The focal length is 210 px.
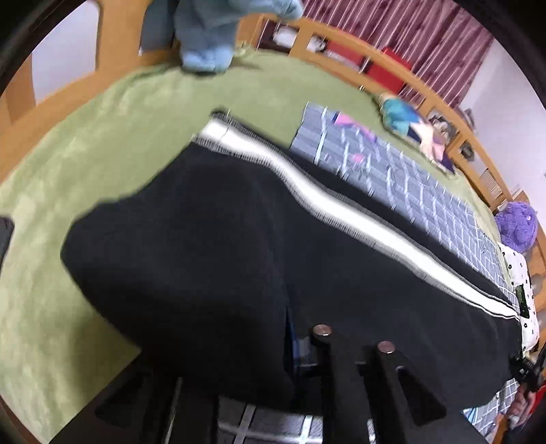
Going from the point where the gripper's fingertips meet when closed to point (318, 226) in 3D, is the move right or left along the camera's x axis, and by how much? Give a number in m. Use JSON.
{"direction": "right", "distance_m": 0.040}

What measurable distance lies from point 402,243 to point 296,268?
150 mm

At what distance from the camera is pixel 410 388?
4.4cm

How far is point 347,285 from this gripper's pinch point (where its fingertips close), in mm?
62

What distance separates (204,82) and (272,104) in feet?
0.486

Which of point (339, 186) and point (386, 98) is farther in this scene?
point (386, 98)

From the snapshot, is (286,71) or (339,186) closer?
(339,186)

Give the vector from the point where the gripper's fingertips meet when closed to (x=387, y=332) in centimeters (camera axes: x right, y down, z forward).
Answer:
(9.7, 4.3, 1.0)

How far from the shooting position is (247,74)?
16.54 inches

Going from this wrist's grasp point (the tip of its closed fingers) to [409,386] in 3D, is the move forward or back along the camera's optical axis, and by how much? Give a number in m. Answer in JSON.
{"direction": "back", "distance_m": 0.086}

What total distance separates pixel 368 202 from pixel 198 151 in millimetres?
180

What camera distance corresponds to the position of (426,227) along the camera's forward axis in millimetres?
268

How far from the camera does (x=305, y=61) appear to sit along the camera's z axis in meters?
0.678

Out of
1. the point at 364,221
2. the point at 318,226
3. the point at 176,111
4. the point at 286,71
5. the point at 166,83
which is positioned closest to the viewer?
the point at 318,226

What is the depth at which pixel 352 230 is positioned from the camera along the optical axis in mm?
182

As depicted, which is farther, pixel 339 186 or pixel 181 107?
pixel 181 107

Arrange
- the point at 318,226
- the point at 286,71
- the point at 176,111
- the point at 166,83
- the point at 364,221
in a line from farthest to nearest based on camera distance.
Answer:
1. the point at 286,71
2. the point at 166,83
3. the point at 176,111
4. the point at 364,221
5. the point at 318,226

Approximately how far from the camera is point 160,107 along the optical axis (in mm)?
237

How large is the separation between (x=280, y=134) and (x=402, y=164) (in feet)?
0.977

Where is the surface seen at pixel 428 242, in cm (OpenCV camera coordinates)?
(22.0, 0.8, 23.0)

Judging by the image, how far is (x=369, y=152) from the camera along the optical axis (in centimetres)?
34.8

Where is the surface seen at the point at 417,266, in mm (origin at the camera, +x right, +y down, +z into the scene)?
(171, 34, 199)

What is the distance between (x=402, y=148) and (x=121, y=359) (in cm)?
71.4

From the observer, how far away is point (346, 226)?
18.3cm

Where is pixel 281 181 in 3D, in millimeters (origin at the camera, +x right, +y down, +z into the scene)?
(10, -47, 176)

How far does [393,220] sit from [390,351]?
0.629ft

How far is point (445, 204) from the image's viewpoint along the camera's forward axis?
39.4 centimetres
